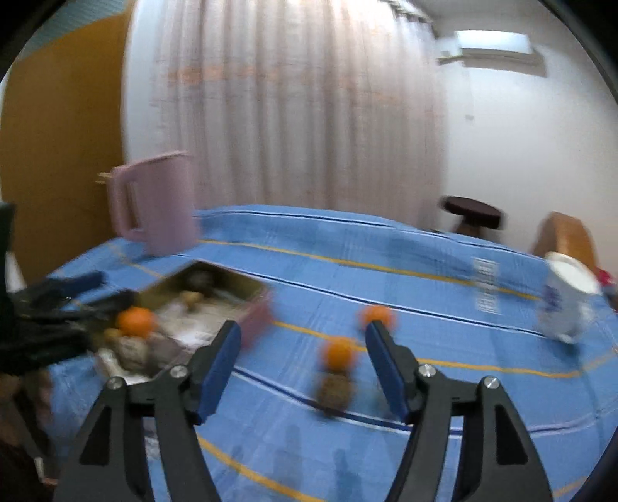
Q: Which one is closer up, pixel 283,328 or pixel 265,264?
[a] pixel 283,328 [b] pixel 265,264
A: a
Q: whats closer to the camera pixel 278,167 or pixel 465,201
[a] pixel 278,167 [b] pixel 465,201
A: a
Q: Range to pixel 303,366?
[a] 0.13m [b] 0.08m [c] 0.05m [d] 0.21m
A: d
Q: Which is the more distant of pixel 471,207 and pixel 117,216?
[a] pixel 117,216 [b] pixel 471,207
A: b
